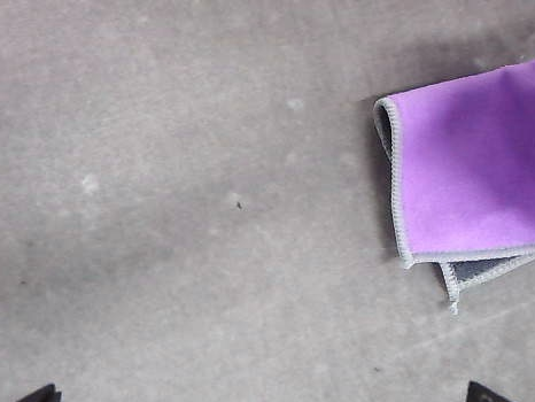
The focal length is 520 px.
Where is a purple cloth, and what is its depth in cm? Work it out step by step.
Location: (483, 144)
Edge pixels: (497, 69), (526, 253)
Size in the image = √((526 - 497)² + (253 - 69)²) = 186 px
Real size ≈ 11.0 cm
Distance from the camera = focal length × real size / size in the image = 520 × 11.0 / 186 = 30.8 cm
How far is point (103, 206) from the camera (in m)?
0.28
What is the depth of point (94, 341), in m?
0.27
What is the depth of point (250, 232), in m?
0.29
